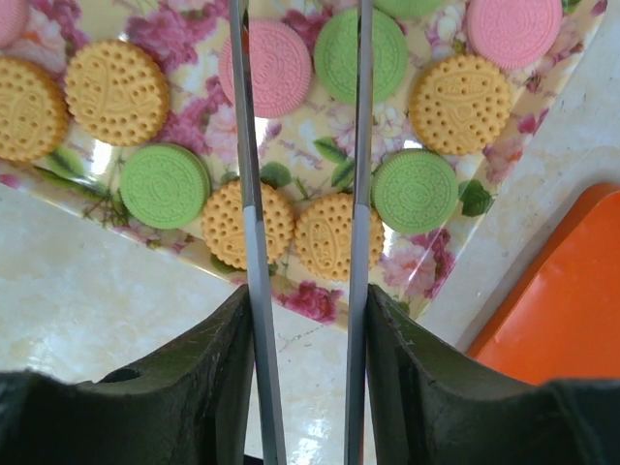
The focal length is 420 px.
Estimate the camera's range to pixel x=272, y=426.
Answer:
The depth is 11.8 cm.
What depth does the camera see pixel x=270, y=128 at?
Answer:
Pixel x=270, y=128 sits about 21.4 cm away.
Estimate how far from the lens pixel x=334, y=177 is.
Answer:
Somewhere near 22.1 cm.
